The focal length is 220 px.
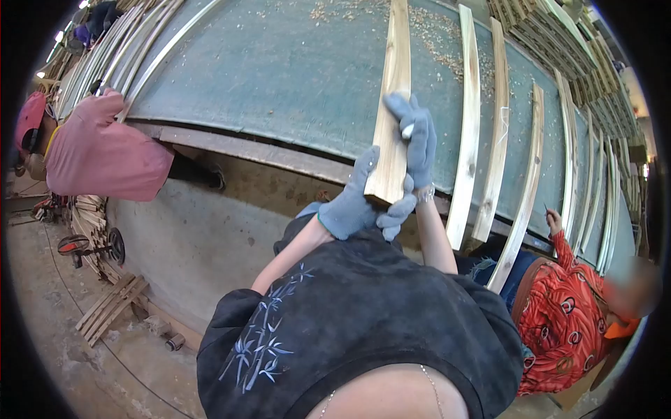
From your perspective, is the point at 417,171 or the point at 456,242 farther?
the point at 456,242

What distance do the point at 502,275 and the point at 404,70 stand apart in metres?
0.604

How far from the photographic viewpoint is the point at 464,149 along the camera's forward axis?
497 mm

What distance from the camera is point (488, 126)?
1.709 ft

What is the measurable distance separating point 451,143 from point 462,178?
0.374ft

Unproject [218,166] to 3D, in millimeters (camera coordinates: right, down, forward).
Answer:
(-774, -299, 1251)

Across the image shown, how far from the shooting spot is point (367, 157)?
0.233 meters

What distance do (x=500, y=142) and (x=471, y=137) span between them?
112mm

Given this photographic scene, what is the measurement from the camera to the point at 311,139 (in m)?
0.517

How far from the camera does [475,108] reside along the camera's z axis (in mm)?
484

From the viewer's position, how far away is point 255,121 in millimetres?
529

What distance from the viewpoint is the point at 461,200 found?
0.498 meters

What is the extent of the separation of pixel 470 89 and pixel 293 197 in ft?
3.626

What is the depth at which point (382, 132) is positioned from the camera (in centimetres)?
25.1

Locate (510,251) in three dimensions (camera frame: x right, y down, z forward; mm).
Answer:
(529, 122, 480)

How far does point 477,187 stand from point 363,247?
0.462 meters

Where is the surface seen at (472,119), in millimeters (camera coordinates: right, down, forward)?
(396, -266, 486)

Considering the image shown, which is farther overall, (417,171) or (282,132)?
(282,132)

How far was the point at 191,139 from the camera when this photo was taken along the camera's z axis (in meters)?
0.546

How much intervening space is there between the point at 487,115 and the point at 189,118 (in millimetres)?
969

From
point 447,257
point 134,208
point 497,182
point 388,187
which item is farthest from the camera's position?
point 134,208

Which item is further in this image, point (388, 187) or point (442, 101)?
point (442, 101)

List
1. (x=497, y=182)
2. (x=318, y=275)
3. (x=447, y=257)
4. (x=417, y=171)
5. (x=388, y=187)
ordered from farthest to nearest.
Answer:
(x=497, y=182) → (x=447, y=257) → (x=417, y=171) → (x=388, y=187) → (x=318, y=275)
